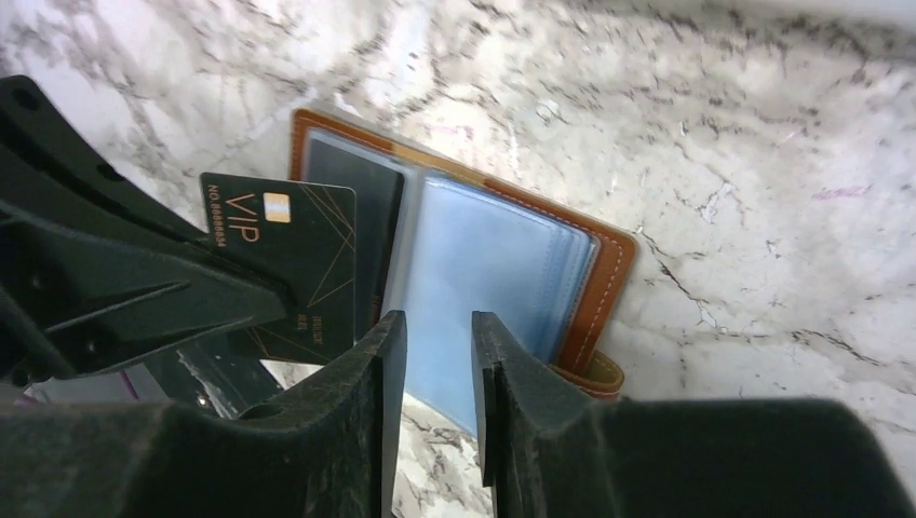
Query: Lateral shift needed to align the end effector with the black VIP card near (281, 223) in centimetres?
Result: 5.8 centimeters to the left
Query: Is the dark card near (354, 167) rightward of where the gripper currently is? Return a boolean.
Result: false
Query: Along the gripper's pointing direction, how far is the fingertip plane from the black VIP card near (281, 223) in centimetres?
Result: about 3.9 centimeters
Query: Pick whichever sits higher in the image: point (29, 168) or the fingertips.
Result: point (29, 168)
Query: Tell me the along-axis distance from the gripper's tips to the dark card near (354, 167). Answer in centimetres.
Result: about 7.4 centimeters
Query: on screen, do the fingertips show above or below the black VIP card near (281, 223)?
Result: below
